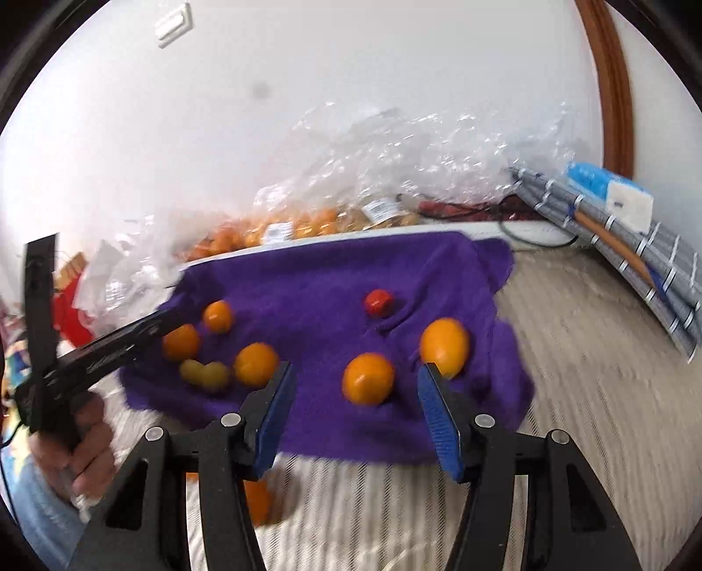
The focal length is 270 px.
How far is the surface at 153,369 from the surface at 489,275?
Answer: About 0.349 m apart.
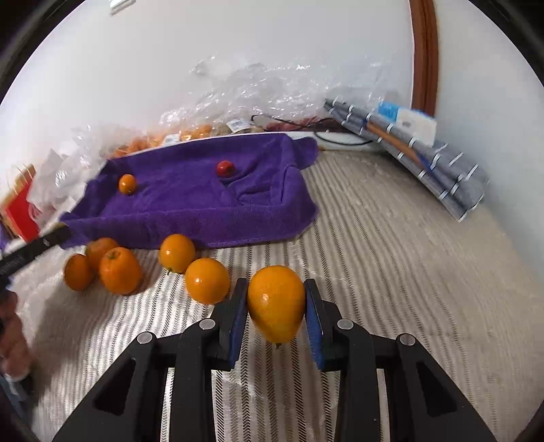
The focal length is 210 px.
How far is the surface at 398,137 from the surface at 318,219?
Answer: About 0.184 m apart.
